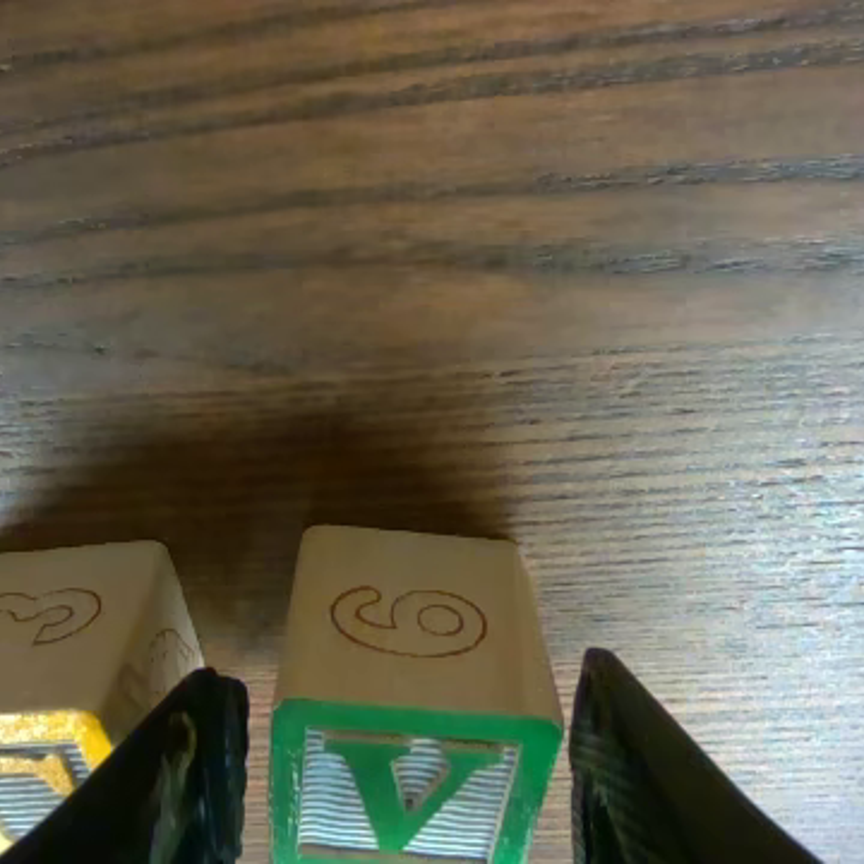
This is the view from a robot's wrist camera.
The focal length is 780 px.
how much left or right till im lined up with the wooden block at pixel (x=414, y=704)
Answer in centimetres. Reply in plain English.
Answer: That's 0.4 centimetres to the right.
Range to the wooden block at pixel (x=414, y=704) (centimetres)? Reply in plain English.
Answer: 8.0 centimetres from the camera.
